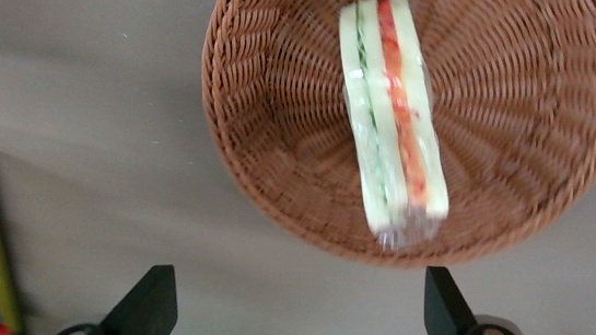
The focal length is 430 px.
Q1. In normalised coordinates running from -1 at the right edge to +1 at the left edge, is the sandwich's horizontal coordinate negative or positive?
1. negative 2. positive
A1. 1. negative

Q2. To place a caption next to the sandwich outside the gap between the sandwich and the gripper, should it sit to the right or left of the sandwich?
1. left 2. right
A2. 2. right

